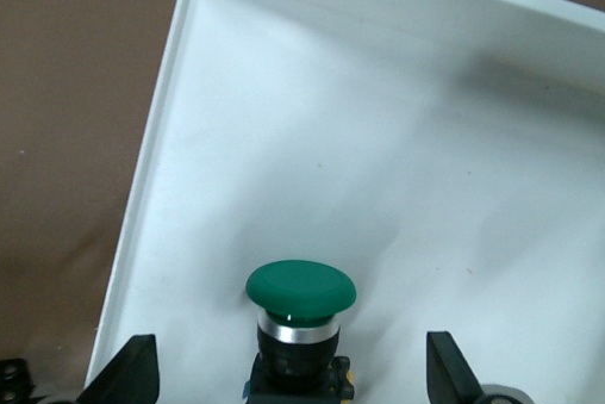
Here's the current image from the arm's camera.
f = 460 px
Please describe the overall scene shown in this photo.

The photo shows a push button with a domed green top, a silver collar and a dark base, standing in a white tray with raised edges. Black gripper fingers appear at the lower left and lower right, on either side of the button. A brown surface is visible beyond the edge of the tray.

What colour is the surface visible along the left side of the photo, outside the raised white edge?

The surface on the left side is brown.

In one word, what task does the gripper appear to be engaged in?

Grasping

Up or down, going by the wrist camera, to point the end effector at the green button seen at (299, 345)?

Down.

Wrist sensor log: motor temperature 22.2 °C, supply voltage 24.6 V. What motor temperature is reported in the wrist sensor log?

The reported motor temperature is 22.2 °C.

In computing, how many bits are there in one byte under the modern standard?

Eight bits

